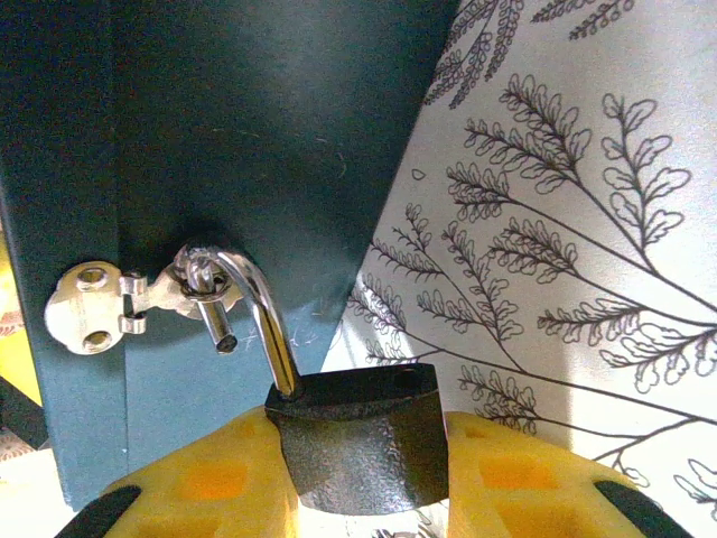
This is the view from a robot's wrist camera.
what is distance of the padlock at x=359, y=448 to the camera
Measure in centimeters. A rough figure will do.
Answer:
It's about 8 cm away.
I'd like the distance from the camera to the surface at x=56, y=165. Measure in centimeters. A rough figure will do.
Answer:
6 cm from the camera.
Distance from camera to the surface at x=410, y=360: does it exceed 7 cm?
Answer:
yep
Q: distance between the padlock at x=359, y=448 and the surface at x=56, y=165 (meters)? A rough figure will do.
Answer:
Approximately 0.07 m.
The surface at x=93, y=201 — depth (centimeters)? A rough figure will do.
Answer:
7 cm or so.
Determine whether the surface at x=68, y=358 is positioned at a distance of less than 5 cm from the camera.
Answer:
nope
